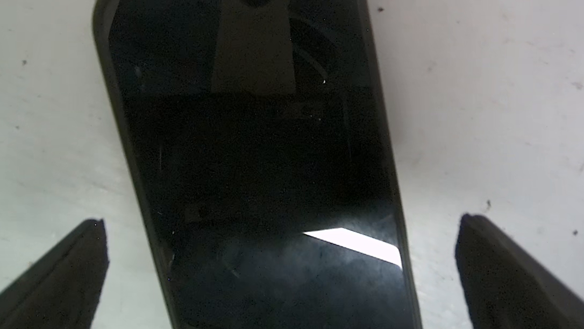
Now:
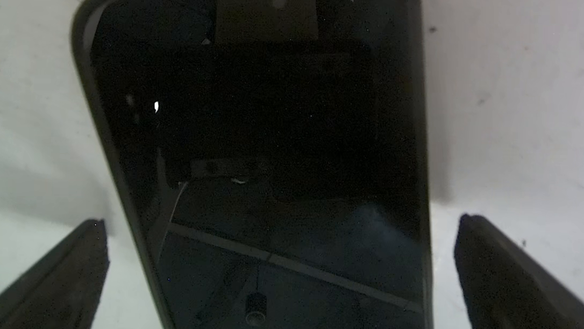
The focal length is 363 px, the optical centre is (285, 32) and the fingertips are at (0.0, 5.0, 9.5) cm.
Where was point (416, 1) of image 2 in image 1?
out of view
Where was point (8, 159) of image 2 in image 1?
[29, 145]
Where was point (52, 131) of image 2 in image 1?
[70, 115]
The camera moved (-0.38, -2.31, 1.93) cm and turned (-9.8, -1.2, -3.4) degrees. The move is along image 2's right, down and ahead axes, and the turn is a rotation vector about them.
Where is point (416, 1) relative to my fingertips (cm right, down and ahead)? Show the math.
In image 1: out of view, so can't triangulate
Depth: about 8.0 cm
Right of the camera = (x - centre x) * depth / focal length = (416 - 285) * 8.0 / 363 = 2.9 cm
Down from the camera = (y - centre y) * depth / focal length = (1 - 32) * 8.0 / 363 = -0.7 cm
From the fingertips = (right, down, depth) - fingertips = (2.9, -0.7, 8.0) - (0.0, 5.0, 9.5) = (2.9, -5.7, -1.5) cm
Between the fingers? no
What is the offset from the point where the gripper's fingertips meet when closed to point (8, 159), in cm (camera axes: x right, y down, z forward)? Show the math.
In image 1: (29, 145)
Lens distortion: small
With the camera's turn undone = (29, 145) rotated by (9.8, 1.2, 3.4) degrees = (44, 64)
Disparity in y = 64 - 159 = -95 px
Pixels from centre = 64 - 32 = 32 px
Depth = (focal length * move down - pixels from centre * move ahead) / disparity = (363 * (-2.31) - 32 * 1.93) / (-95) = (-838.53 - 61.76) / (-95) = -900.29 / (-95) = 9.5 cm
Right of the camera: about -7.2 cm
Down from the camera: about 3.1 cm
From the fingertips = (right, down, depth) - fingertips = (-7.2, 3.1, 9.5) - (0.0, 5.0, 9.5) = (-7.2, -1.9, 0.0) cm
Between the fingers? no
